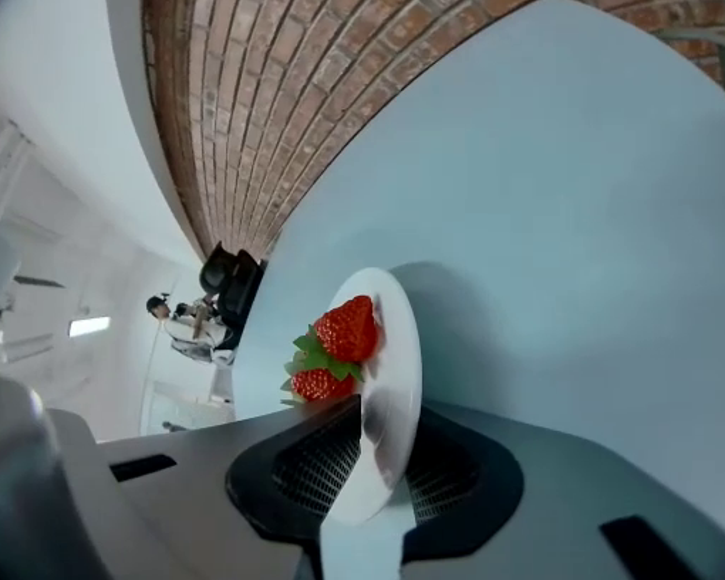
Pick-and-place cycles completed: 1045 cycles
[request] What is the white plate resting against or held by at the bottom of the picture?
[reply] The white plate is between the black fingers of the gripper.
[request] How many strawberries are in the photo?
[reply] Two strawberries
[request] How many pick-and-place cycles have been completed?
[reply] 1045 pick-and-place cycles have been completed.
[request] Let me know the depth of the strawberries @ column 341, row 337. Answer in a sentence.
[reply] Relative to the camera, the strawberries @ column 341, row 337 sit at a depth of 123 millimeters.
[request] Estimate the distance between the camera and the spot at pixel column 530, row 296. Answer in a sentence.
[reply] The spot at pixel column 530, row 296 is at a depth of 75 millimeters.
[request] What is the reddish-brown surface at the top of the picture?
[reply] A brick wall
